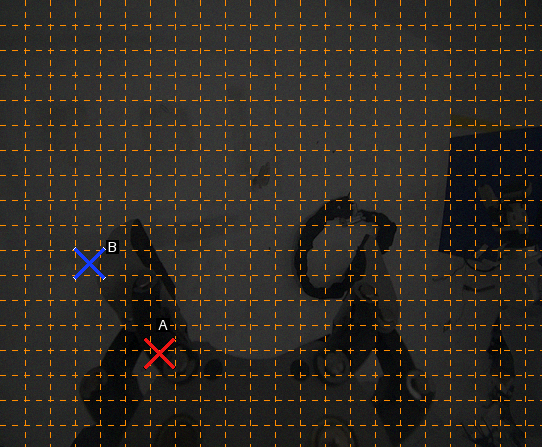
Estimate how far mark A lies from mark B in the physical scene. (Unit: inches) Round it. Approx. 9 in
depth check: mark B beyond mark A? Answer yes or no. Yes
